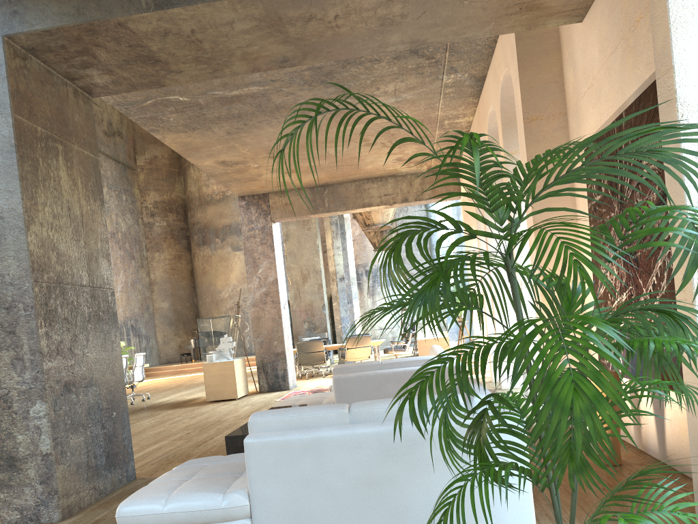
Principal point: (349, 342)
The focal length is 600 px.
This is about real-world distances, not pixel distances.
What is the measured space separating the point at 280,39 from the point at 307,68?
6.57 ft

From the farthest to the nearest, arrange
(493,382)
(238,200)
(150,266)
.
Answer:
(150,266), (238,200), (493,382)

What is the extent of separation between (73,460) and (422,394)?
11.3 ft

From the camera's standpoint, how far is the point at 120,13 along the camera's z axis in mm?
3882

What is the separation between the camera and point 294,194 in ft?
37.9

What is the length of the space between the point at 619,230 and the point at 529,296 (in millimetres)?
4812

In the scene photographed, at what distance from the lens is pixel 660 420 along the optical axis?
392 cm

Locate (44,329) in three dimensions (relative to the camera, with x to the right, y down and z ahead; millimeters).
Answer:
(-2079, -95, 4091)

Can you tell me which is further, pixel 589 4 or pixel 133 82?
pixel 133 82

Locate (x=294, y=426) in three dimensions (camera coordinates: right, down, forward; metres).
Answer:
(-0.28, 0.42, 3.02)

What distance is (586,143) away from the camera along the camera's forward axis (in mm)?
1714

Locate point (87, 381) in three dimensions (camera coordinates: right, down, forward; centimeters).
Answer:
(-199, 29, 456)

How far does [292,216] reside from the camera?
455 inches

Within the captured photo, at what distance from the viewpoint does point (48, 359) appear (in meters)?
4.10

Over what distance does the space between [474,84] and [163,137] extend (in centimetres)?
405

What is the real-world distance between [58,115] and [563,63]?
420 cm

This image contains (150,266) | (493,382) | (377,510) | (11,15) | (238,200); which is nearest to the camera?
(377,510)

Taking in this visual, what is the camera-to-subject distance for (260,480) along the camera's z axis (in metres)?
2.92

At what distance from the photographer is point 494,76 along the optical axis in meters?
6.51

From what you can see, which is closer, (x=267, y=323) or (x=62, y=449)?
(x=62, y=449)

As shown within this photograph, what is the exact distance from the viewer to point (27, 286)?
13.2 feet

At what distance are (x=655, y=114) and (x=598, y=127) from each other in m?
1.19
